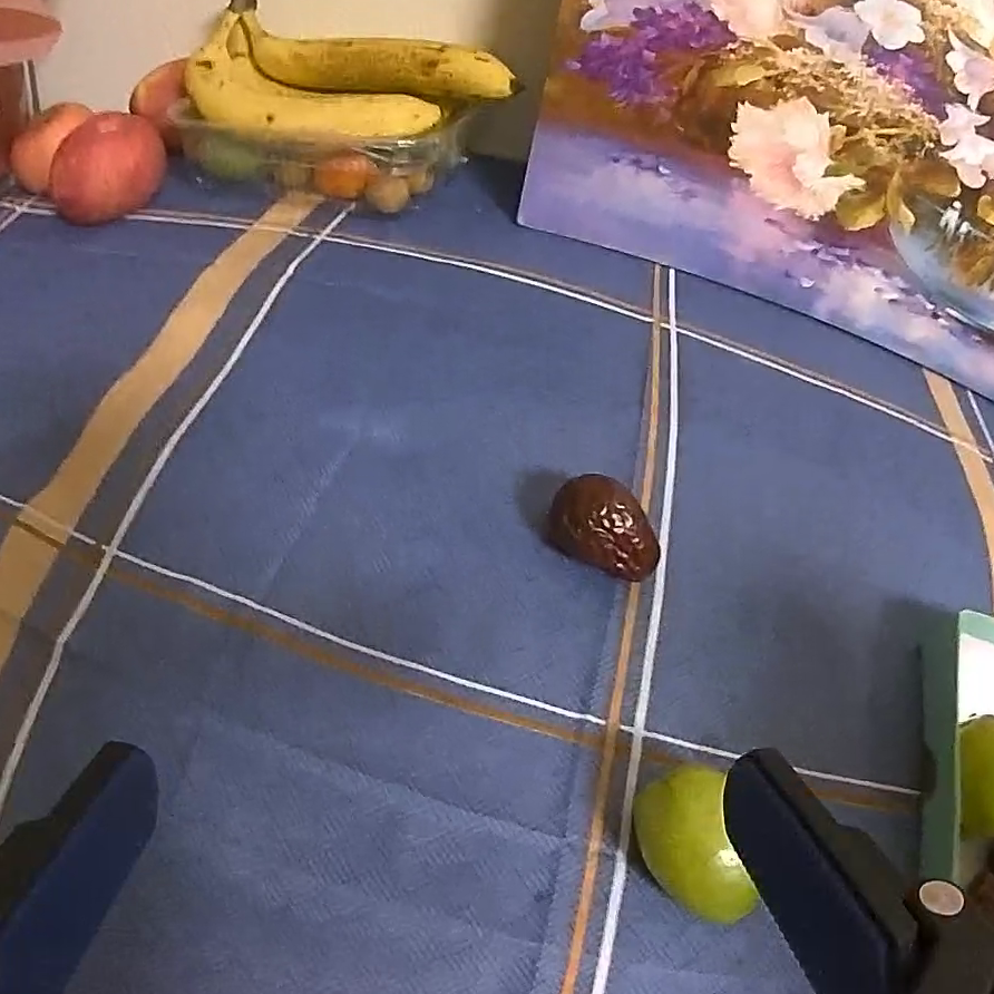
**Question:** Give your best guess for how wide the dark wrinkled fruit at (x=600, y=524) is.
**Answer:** About 1.2 in.

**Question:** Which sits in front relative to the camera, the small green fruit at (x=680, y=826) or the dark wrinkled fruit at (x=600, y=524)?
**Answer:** The small green fruit.

